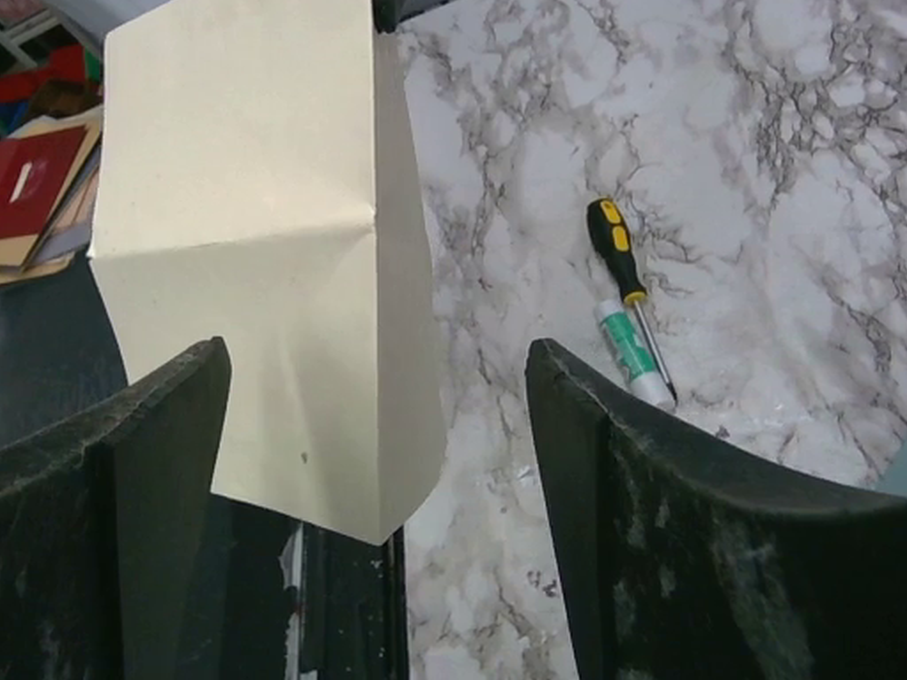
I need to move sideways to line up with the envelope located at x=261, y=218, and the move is 2.8 centimetres to the left.
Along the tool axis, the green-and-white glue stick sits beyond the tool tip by 17.6 centimetres.
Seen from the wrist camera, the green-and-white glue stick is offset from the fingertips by 14.7 centimetres to the right.
